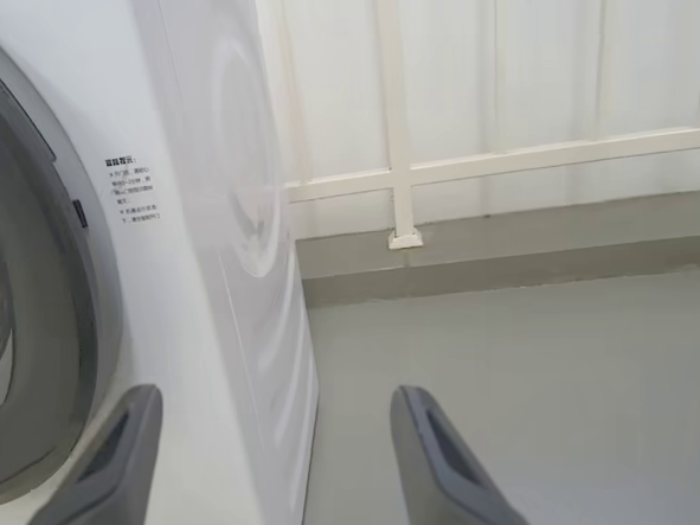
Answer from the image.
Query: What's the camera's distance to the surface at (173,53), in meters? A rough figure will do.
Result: 0.38 meters
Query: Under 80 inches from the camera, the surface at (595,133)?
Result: yes
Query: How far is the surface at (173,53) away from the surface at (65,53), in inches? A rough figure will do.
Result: 3 inches
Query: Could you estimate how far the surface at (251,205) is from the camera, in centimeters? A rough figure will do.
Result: 52 centimeters
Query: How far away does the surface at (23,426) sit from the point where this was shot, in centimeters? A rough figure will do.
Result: 40 centimeters
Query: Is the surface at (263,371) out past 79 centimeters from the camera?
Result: no
